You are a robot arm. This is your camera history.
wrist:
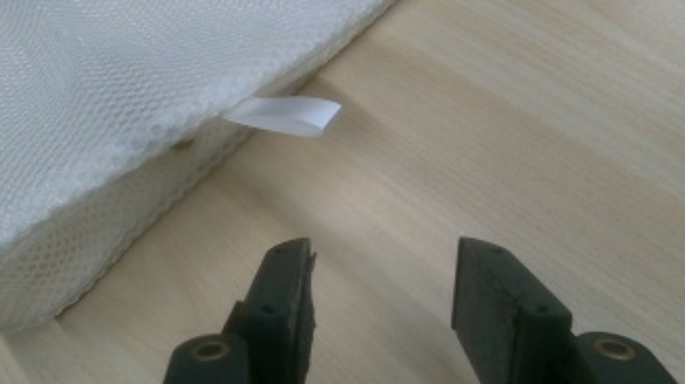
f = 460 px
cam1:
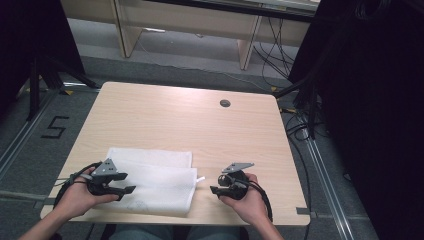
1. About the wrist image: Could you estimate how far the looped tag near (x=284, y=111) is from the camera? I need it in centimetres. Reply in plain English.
Maybe 16.9 centimeters.
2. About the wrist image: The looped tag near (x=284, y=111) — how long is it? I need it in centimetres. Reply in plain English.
Estimated 3.9 centimeters.
